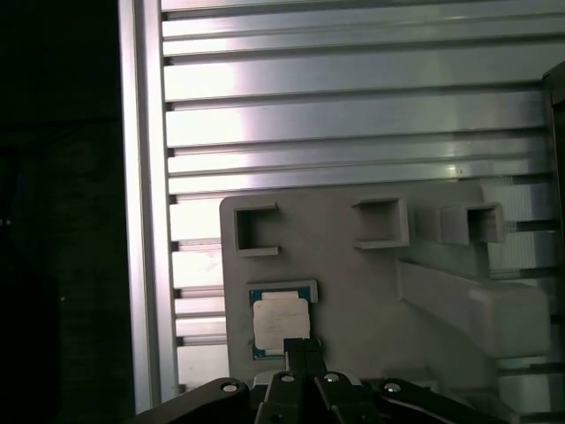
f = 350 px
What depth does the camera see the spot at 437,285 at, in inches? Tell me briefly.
That's 8.3 inches.
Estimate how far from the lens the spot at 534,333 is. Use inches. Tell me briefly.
Approximately 5.7 inches.
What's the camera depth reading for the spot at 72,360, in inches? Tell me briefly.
The camera is 44.1 inches from the spot at 72,360.
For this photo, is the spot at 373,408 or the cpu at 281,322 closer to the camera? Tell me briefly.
The spot at 373,408 is closest.
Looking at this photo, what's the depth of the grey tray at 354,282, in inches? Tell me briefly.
Depth: 11.3 inches.
